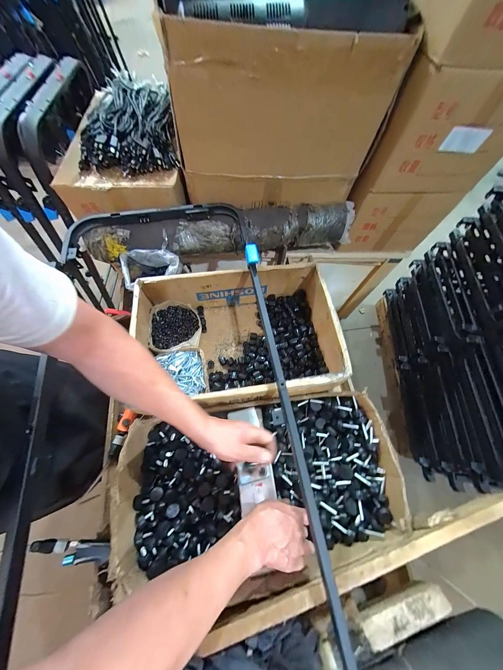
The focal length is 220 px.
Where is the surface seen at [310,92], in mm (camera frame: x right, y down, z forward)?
(135, -557, 508)

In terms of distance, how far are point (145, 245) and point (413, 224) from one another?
92.4 cm

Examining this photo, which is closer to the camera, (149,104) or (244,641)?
(244,641)

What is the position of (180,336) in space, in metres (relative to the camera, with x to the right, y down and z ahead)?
(-0.210, 0.004, 0.657)

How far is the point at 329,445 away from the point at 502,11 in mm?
871

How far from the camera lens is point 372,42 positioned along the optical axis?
1.416ft

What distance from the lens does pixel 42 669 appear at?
192 mm

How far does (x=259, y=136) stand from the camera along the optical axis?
0.67m

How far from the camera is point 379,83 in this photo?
0.46m

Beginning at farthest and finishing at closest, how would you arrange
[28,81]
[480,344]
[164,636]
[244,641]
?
1. [480,344]
2. [28,81]
3. [244,641]
4. [164,636]

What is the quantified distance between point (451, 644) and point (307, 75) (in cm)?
110.8

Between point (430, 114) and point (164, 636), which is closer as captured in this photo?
point (164, 636)

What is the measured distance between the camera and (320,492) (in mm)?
514

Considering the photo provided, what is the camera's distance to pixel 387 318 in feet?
4.84

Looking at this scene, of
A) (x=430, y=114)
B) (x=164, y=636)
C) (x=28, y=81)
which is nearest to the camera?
(x=164, y=636)

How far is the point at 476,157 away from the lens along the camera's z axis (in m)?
0.60

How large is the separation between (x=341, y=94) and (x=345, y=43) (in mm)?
73

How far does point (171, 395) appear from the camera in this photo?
0.39m

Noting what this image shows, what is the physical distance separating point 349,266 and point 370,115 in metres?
0.60

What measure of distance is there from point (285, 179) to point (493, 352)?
0.95 meters

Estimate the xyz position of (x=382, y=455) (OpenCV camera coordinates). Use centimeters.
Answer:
(31.3, 28.8, 52.8)

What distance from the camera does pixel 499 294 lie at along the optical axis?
132.1cm

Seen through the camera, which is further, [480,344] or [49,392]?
[480,344]
